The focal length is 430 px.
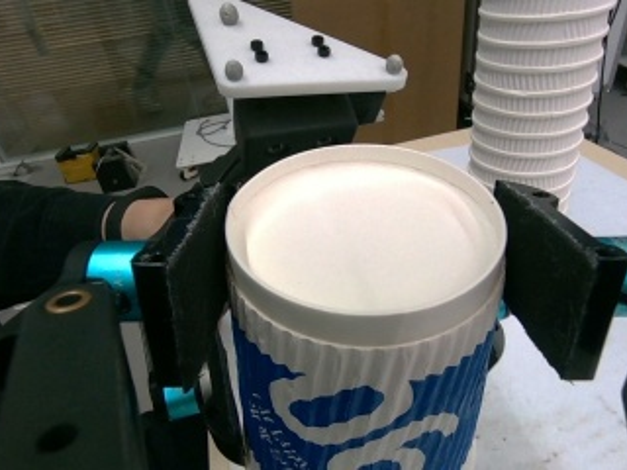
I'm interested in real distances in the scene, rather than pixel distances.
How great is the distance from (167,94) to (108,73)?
309 mm

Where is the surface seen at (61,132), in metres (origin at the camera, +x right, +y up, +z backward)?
(-1.406, 0.576, -2.414)

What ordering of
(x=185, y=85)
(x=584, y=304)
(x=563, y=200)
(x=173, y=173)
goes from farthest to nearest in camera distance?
(x=185, y=85) > (x=173, y=173) > (x=563, y=200) > (x=584, y=304)

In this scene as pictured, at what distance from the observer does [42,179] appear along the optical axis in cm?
224.4

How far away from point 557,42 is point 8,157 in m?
2.881

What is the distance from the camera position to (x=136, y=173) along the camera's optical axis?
2.073 meters

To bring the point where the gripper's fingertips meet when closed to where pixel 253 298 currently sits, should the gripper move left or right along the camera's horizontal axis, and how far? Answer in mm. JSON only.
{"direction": "left", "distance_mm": 24}

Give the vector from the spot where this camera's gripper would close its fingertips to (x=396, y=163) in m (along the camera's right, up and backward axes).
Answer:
(0.010, 0.026, -0.005)

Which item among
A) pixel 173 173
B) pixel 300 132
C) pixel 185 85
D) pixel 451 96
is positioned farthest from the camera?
pixel 185 85

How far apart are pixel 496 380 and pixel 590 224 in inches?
9.62

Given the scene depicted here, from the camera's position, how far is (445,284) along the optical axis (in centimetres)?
8.1

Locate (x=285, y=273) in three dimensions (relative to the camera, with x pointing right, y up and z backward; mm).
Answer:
(-5, -8, -84)

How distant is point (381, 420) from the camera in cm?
8.1

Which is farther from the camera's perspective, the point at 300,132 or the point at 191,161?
the point at 191,161

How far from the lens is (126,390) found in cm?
5.4

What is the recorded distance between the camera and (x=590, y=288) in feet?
0.236

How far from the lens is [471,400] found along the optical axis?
9.0 cm

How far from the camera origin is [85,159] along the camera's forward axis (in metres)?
2.088

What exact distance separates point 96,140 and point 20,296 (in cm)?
245.9

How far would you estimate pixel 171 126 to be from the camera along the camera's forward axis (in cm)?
254.0

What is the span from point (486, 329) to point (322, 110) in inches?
3.64

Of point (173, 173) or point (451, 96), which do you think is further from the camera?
point (173, 173)

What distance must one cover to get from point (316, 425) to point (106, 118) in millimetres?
2714

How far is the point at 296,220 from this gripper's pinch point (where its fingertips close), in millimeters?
25

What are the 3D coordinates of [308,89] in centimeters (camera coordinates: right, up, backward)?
(-0.1, 4.5, -13.3)

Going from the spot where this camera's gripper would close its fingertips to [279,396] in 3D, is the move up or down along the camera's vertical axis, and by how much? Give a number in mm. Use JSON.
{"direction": "down", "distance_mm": 26}

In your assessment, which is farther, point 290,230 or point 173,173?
point 173,173
